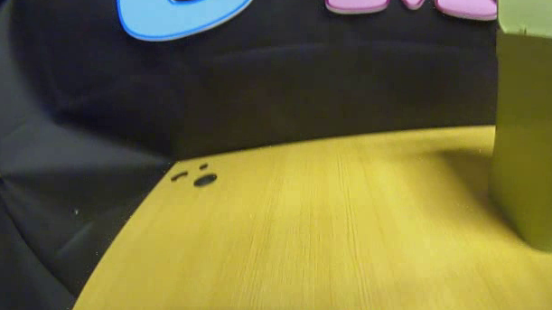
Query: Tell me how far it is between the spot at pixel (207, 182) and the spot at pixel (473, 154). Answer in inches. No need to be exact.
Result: 21 in
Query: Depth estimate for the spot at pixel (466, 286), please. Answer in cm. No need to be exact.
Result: 22 cm
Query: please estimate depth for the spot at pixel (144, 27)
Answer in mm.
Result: 460 mm
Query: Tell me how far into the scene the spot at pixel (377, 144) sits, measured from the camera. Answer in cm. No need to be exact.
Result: 57 cm
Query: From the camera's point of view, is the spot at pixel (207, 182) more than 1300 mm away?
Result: Nope
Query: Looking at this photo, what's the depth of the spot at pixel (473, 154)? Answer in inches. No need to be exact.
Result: 18 in
